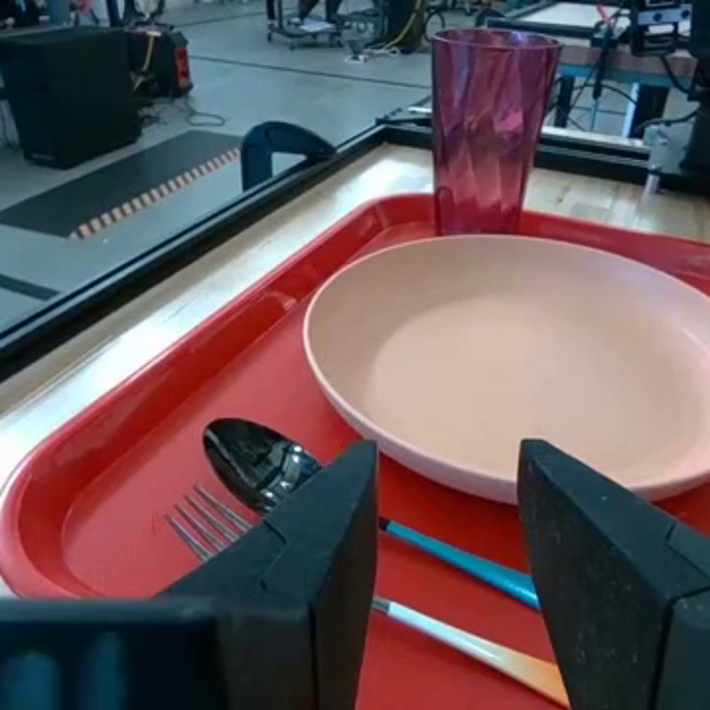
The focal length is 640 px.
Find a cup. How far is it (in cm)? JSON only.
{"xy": [494, 62], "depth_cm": 40.2}
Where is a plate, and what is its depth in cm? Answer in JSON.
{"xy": [494, 342], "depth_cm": 39.7}
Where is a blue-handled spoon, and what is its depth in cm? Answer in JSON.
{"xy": [261, 464], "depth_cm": 27.7}
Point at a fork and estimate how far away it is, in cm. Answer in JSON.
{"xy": [212, 519], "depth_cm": 27.9}
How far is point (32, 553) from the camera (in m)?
0.244
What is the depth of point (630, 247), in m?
0.512
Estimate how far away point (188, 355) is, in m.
0.353
